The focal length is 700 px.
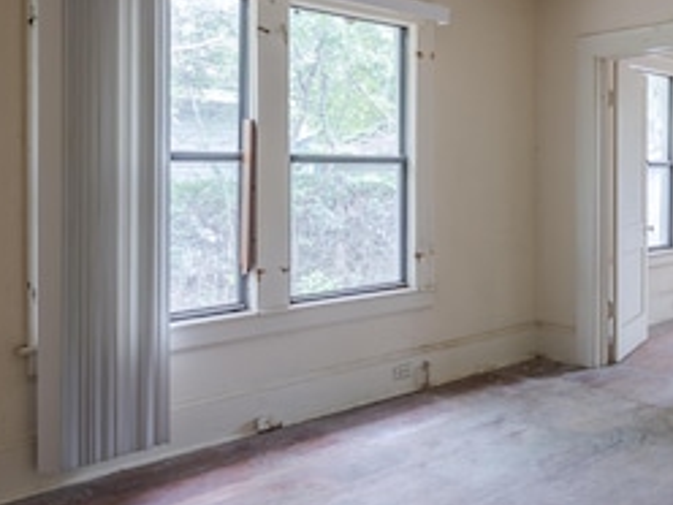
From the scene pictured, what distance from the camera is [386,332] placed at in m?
4.14

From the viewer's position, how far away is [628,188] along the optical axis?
175 inches

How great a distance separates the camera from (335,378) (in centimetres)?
397

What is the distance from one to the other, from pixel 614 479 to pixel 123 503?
1.93 meters

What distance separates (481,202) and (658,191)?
7.69 feet

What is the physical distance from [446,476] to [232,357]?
3.95 feet

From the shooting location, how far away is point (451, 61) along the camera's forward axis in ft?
13.8

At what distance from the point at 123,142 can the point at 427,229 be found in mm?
1739

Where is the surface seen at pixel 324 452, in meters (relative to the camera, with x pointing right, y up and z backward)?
(-0.01, -0.89, -3.44)

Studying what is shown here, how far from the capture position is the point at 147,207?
3.29 meters

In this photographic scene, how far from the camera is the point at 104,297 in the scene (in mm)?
3247

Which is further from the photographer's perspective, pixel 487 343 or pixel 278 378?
pixel 487 343

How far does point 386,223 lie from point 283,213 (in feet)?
2.38

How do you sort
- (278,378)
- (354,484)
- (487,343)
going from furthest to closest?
(487,343) → (278,378) → (354,484)

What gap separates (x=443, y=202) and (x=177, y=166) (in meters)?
1.58

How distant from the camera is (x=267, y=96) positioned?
11.7 feet

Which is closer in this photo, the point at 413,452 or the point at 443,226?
the point at 413,452

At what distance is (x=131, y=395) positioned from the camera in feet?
11.0

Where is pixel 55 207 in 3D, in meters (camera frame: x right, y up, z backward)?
(-1.04, 0.20, -3.16)

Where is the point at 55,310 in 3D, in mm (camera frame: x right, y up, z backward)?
(-1029, -202, -3189)

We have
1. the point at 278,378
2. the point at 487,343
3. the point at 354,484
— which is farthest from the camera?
the point at 487,343

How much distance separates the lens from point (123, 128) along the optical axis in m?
3.21

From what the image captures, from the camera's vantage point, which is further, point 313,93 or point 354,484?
point 313,93
